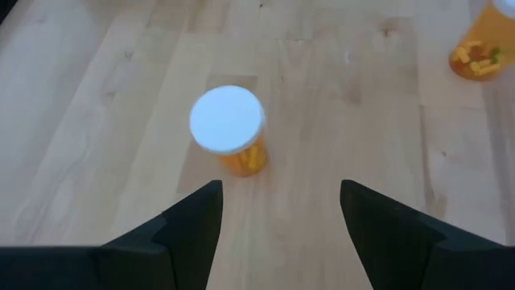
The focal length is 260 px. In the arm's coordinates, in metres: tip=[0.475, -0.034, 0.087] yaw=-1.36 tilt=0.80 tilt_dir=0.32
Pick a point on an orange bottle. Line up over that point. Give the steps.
Orange bottle: at (229, 130)
Going straight down, the gripper lands at: (287, 226)
Gap right in the picture ≈ -0.030 m
Gap up in the picture ≈ 0.044 m
Picture right, in the arm's axes = (cos(yaw), sin(yaw)) = (cos(-1.36), sin(-1.36)) = (0.209, -0.978)
Picture up, in the arm's axes = (-sin(yaw), cos(yaw)) = (0.978, 0.209)
Move = gap right × picture right + gap up × picture up = -0.030 × (0.209, -0.978) + 0.044 × (0.978, 0.209) = (0.037, 0.039) m
Target = tip + move = (0.475, -0.034) + (0.037, 0.039) = (0.512, 0.005) m
Distance to move = √(0.037² + 0.039²) = 0.054 m
Lined up already (within 0.02 m)? 0.054 ≥ 0.02, so no
